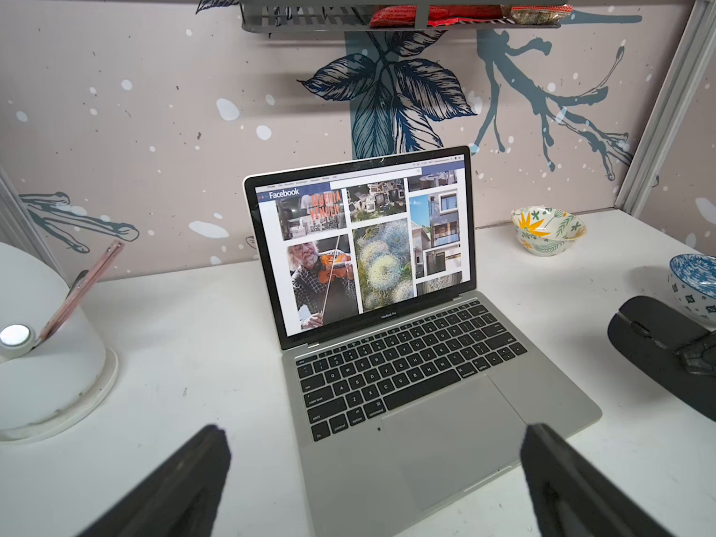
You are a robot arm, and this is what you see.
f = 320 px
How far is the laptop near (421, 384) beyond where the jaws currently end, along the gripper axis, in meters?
Ignoring sideways offset, the laptop near (421, 384) is ahead of the fingertips along the approach axis by 0.203 meters.

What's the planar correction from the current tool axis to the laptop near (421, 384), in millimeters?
In gripper coordinates, pointing the fingers straight at the laptop near (421, 384) calls for a shift of 52 millimeters right and 200 millimeters down.

